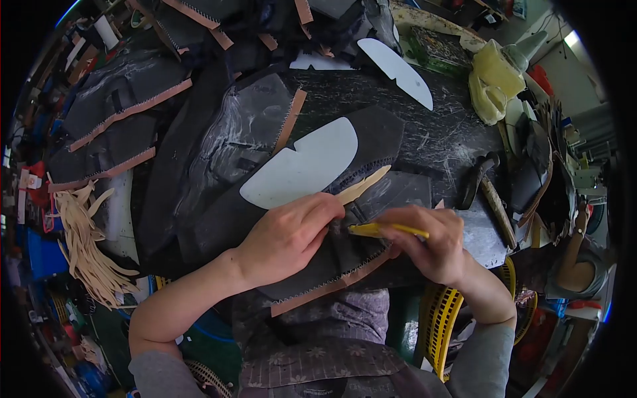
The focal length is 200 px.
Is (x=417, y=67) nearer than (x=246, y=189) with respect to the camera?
No

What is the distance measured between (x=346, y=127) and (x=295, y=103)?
83 mm

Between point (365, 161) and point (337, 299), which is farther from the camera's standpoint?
point (337, 299)

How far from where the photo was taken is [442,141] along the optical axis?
0.283 m

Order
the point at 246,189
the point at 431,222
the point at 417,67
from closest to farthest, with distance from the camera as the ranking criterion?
the point at 431,222, the point at 246,189, the point at 417,67

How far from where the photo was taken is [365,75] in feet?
0.933

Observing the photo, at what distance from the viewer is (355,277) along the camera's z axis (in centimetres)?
24.4

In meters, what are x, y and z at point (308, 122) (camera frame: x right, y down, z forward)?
(-0.007, -0.116, 0.274)

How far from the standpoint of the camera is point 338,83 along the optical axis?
28.1 cm

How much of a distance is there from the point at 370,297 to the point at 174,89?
551 millimetres

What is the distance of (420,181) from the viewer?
0.263 metres

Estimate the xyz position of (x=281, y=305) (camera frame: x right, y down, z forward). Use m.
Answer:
(-0.042, 0.132, 0.242)

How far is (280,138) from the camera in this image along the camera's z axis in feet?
0.882

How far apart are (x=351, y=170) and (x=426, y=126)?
0.167 m

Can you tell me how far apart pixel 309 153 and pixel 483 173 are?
0.986 ft

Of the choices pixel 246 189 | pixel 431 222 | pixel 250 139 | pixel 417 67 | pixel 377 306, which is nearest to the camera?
pixel 431 222

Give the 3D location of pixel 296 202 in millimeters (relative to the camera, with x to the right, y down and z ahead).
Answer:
(-16, -2, 201)

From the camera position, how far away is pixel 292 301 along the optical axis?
0.807ft

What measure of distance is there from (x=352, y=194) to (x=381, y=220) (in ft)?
0.290

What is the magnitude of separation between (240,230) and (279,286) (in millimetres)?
89

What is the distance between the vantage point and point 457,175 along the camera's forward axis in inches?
11.05

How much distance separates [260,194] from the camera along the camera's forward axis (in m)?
0.238

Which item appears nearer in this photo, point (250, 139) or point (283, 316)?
point (250, 139)
